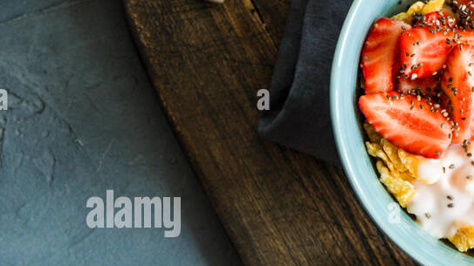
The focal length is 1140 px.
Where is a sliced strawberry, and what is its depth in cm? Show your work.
Location: (467, 93)
Edge pixels: (463, 46), (472, 140)
Apparent size = √((472 - 463)² + (140 - 46)²) = 94 px
Real size ≈ 3.3 cm
Depth = focal length · real size / apparent size = 1140 · 3.3 / 94 = 40.0 cm
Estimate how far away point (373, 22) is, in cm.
39.9
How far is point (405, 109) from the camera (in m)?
0.397
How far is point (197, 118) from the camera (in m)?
0.468
